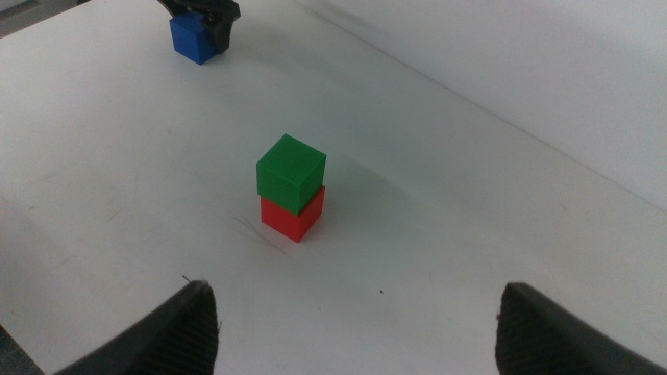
Operator: From the wrist camera view, is the red cube at x=293, y=224 on the gripper's left side?
Robot: Yes
Operator: From the tips of the fingers, how far forward along the approach axis is the green cube at x=290, y=167? No need to be exact. Reply in plain English.
Robot: For the fingertips to be even with the green cube at x=290, y=167, the arm must advance 33 cm.
Operator: How far sideways must you move the gripper to be aligned with the green cube at x=290, y=167? No need to be exact. Reply in plain English.
Robot: The off-center distance of the green cube at x=290, y=167 from the gripper centerline is 5 cm to the left.
Operator: How far must you still advance to be level with the red cube at x=293, y=224? No need to be exact. Reply in plain English.
Robot: The approach-axis offset between the TCP and the red cube at x=293, y=224 is 35 cm.
